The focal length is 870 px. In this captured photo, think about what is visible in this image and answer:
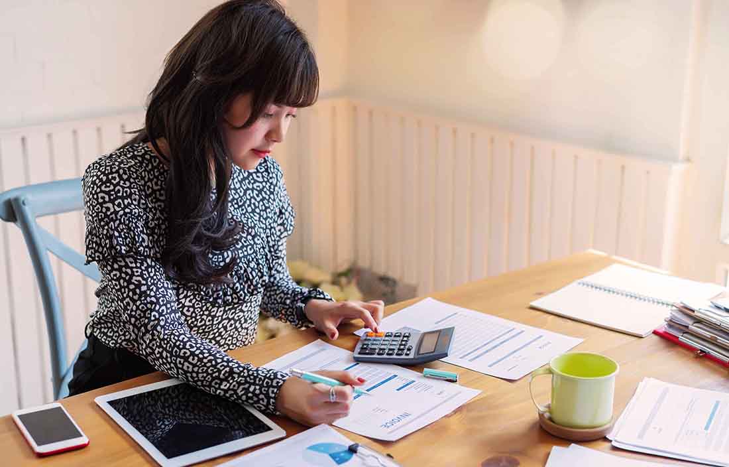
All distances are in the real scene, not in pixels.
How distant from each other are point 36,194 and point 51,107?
875mm

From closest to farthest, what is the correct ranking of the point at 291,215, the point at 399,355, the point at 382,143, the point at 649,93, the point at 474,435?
the point at 474,435, the point at 399,355, the point at 291,215, the point at 649,93, the point at 382,143

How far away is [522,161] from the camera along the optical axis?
252 centimetres

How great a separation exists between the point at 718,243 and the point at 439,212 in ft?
2.96

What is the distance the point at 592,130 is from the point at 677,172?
294 millimetres

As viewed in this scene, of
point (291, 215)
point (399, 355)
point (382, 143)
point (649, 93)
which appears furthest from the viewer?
point (382, 143)

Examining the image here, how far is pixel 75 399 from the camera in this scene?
1222 millimetres

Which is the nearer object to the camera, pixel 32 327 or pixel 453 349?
pixel 453 349

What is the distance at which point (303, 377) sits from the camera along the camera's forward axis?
118 cm

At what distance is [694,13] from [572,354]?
1269mm

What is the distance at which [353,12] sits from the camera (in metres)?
2.98

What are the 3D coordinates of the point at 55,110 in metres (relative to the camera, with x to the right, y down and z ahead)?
(-0.86, -0.34, 2.43)

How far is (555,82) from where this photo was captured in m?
2.45

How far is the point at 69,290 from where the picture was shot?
8.31 ft

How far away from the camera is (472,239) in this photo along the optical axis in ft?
8.93

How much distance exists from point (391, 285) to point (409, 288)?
7cm

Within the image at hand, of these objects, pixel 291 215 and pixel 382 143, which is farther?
pixel 382 143

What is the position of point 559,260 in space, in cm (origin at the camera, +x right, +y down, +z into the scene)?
(41, 6, 184)

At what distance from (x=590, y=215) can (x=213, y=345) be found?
1403 mm

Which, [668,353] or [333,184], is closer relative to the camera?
[668,353]

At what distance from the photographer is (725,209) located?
2.17 meters

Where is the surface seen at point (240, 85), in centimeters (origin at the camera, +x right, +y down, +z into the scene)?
(-19, -22, 132)

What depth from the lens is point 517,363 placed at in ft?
4.40
